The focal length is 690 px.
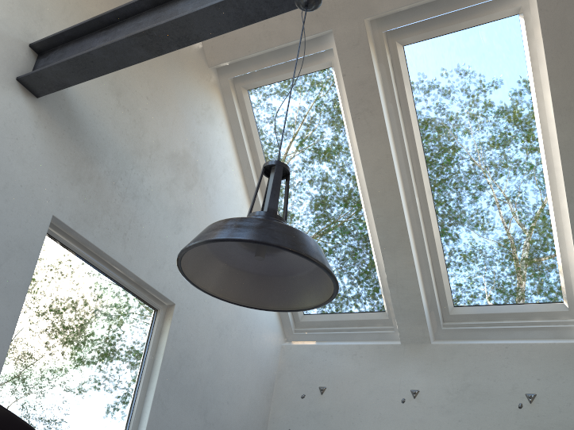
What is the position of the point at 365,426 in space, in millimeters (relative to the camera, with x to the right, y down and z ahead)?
(453, 1257, 4183)

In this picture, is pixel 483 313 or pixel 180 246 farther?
pixel 483 313

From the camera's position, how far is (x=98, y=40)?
9.51 ft

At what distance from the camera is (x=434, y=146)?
13.5 ft

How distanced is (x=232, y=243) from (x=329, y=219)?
2.64 metres

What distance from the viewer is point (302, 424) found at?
4366mm

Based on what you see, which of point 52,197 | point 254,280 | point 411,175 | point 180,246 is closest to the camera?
point 254,280

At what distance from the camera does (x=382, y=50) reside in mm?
4010

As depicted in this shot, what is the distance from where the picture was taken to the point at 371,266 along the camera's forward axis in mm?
4501

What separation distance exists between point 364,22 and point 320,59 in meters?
0.39

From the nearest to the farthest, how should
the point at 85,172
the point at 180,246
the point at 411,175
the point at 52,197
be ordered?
1. the point at 52,197
2. the point at 85,172
3. the point at 180,246
4. the point at 411,175

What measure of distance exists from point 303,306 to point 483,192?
2368 millimetres

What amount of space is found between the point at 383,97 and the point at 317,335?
1.62m

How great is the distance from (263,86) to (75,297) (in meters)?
1.92

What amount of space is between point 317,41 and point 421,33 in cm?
56

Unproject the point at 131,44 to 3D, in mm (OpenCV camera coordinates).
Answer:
(-594, -662, 2703)

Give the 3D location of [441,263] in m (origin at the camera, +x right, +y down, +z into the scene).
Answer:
(0.88, 0.29, 4.28)

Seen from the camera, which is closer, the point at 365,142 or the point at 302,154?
the point at 365,142

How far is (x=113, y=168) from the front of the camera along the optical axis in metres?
3.47

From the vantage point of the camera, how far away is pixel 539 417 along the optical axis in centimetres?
381

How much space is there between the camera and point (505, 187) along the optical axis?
4.04 metres

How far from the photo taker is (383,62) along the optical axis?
4.02 metres

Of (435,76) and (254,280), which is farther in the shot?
(435,76)
